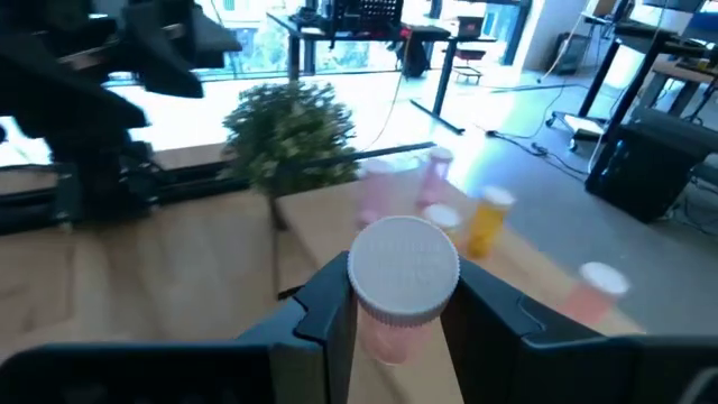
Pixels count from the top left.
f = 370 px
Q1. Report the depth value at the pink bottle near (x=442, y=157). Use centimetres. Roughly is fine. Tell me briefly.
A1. It's 35 centimetres away.

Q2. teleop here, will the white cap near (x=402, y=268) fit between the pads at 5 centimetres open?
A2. yep

